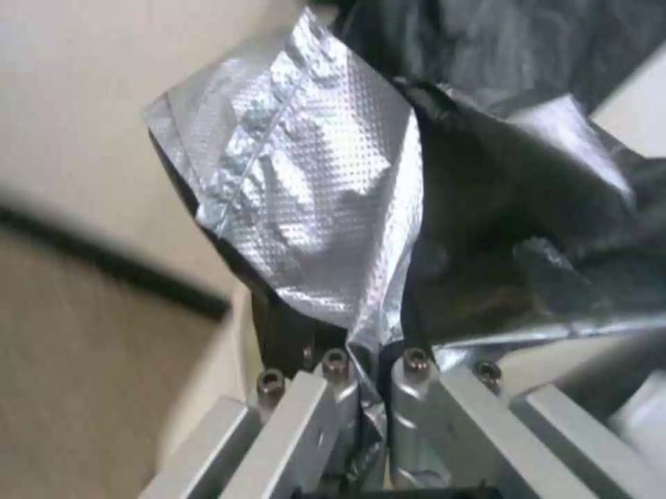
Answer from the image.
Question: So how far away from us is the spot at pixel (171, 25) in this picture?
Answer: 31.0 centimeters.

